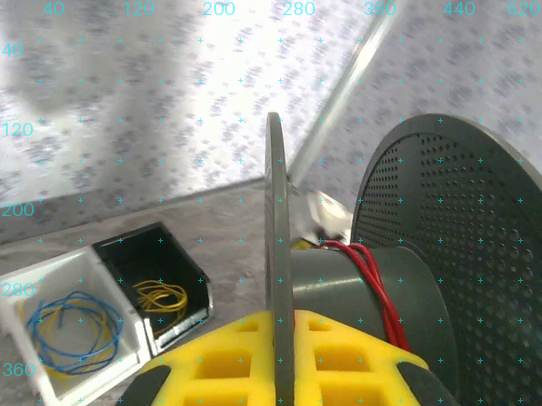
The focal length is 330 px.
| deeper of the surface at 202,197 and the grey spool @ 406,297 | surface at 202,197 |
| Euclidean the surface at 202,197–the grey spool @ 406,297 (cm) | 69.7 |
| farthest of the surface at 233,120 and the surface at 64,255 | surface at 233,120 |
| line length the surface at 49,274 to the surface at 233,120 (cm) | 42.6 |
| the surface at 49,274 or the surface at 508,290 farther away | surface at 49,274 |
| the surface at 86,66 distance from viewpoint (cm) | 42.4 |
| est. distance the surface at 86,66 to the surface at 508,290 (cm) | 49.5 |
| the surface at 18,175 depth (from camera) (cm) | 46.6 |
